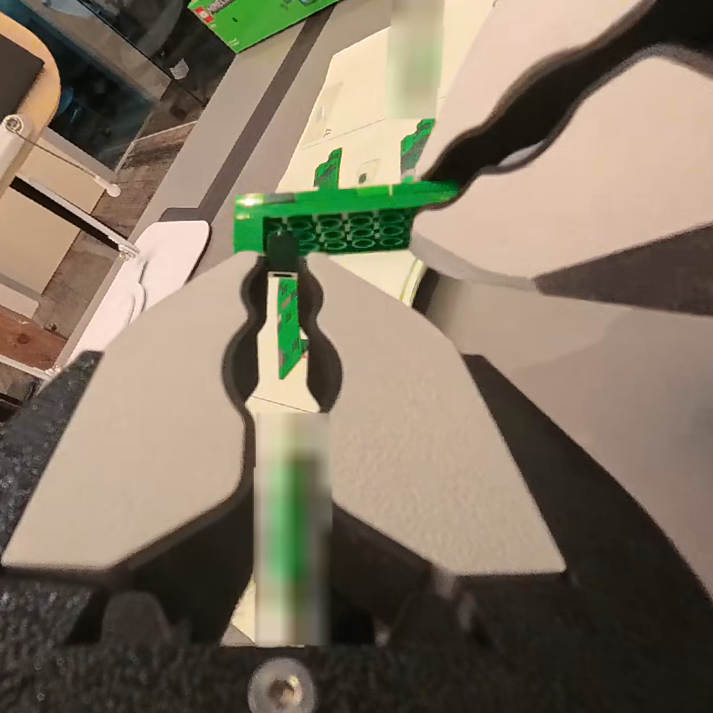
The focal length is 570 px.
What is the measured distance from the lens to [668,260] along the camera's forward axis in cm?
8.5

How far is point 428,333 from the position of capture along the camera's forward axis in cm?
10.4

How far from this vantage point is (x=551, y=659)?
0.063 metres

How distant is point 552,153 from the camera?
10.2 centimetres

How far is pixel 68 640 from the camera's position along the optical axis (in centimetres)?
5.7

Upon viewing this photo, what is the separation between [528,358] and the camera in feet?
0.732

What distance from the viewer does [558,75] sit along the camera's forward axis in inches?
4.19
